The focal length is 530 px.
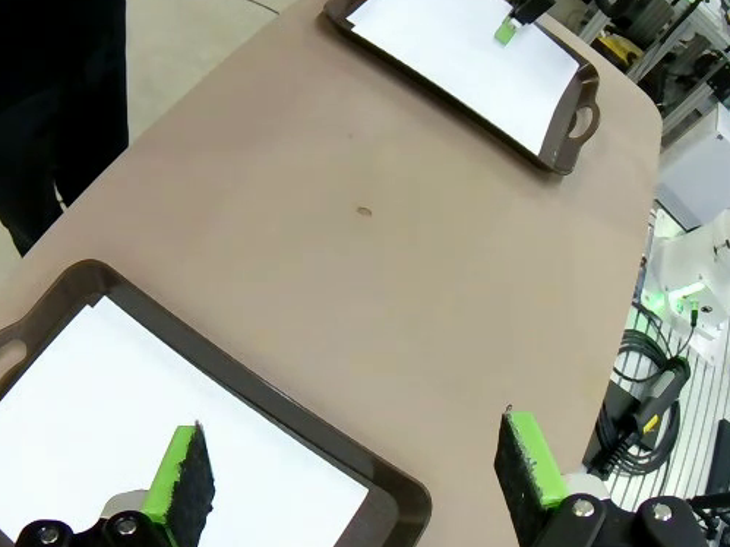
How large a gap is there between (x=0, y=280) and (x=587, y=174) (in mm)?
1414

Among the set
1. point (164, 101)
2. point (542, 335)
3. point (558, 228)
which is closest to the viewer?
point (542, 335)

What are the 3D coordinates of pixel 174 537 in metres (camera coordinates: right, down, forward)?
(-0.038, 0.055, 0.095)

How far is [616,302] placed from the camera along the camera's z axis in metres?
0.641

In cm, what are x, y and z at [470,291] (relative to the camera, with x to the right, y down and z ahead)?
(11.5, 2.0, 56.9)

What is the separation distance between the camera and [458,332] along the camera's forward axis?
54.6cm

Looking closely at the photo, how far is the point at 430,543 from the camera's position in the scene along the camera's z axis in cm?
45.6

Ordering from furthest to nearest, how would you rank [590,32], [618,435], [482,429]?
[590,32], [618,435], [482,429]

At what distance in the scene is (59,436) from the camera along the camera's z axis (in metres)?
0.381

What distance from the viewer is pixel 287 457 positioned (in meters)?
0.441

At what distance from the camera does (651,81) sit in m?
2.151

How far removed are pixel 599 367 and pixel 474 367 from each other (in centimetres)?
18.0

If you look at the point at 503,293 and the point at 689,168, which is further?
the point at 689,168

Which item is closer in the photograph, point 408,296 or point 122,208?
point 122,208

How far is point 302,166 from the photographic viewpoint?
0.560 meters

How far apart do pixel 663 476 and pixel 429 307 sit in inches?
22.20

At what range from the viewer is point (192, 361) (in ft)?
1.454

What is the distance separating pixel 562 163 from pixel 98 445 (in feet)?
2.093

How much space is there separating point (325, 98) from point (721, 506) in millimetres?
841

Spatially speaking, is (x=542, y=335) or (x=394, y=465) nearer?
(x=394, y=465)

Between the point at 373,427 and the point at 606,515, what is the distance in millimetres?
400

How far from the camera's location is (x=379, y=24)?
67.6 centimetres

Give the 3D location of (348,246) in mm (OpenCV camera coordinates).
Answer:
(-16, -28, 541)
